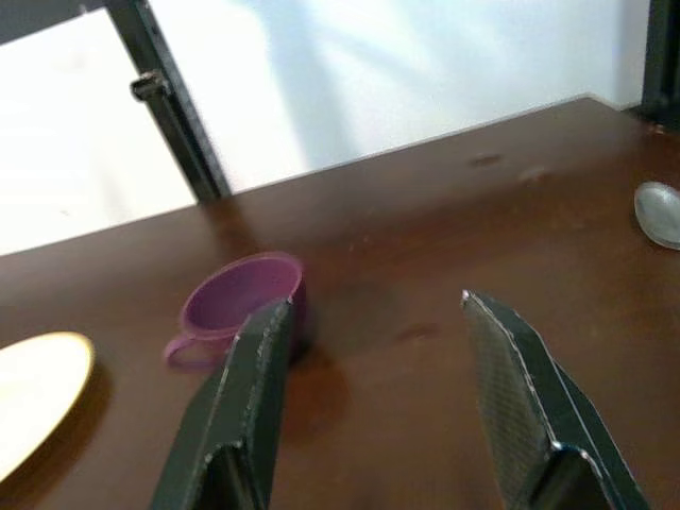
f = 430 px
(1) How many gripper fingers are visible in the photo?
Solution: Two gripper fingers are visible.
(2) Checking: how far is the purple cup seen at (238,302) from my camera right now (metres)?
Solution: 0.352m
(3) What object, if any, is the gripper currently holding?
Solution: The gripper is not holding any object.
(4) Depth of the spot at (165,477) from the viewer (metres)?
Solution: 0.064m
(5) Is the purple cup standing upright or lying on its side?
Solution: The purple cup is standing upright.
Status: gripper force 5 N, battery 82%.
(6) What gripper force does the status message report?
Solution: The reported gripper force is 5 N.
